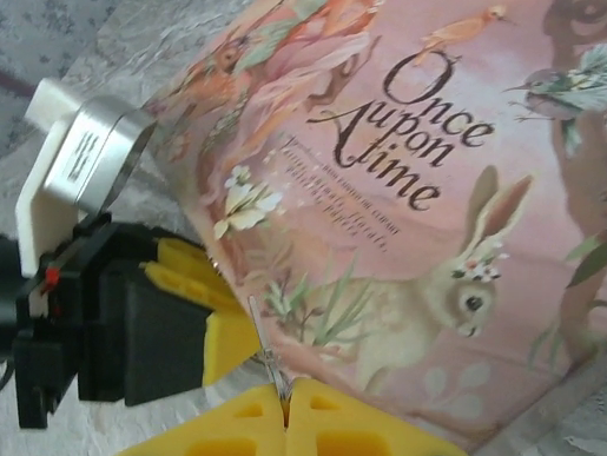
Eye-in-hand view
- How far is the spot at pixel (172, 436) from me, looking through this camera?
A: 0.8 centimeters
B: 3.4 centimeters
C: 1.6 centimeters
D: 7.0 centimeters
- D: 7.0 centimeters
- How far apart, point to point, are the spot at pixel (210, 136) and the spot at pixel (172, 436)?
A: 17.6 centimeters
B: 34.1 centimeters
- A: 17.6 centimeters
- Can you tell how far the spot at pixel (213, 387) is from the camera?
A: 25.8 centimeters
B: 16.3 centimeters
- A: 25.8 centimeters
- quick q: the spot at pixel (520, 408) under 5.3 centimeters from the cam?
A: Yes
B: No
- B: No
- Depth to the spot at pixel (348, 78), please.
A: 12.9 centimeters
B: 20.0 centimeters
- B: 20.0 centimeters
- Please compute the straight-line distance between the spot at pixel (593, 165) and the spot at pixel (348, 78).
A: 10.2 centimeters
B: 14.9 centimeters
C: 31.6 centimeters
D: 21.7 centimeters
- A: 10.2 centimeters
